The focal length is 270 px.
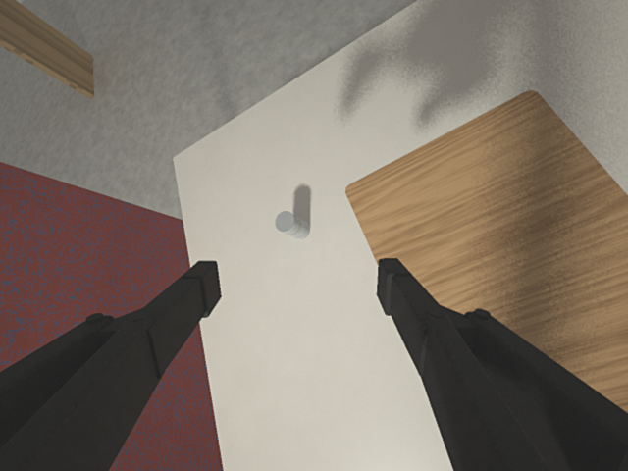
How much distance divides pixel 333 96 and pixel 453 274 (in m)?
0.313

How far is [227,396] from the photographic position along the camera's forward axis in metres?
0.384

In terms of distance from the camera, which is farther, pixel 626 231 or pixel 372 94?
pixel 372 94

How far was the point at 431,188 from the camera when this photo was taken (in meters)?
0.338

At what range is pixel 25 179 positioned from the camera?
1.532 feet

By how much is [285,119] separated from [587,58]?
1.261 ft

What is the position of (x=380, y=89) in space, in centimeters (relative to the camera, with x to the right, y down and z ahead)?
(9.7, -21.3, 39.4)

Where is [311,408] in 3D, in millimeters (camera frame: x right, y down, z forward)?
(-3, 216, 337)

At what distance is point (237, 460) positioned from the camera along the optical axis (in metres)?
0.359

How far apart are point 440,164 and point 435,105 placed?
8.5cm

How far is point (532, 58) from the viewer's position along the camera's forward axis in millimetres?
325

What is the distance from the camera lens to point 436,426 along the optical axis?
28.6 centimetres

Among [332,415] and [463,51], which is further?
[463,51]

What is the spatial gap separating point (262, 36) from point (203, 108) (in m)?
0.506

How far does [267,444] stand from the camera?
34.8 cm

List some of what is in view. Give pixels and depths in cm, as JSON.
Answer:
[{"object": "cylinder", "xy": [291, 225], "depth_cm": 34.2}]

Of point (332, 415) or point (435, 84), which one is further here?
point (435, 84)

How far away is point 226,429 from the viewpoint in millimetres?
374
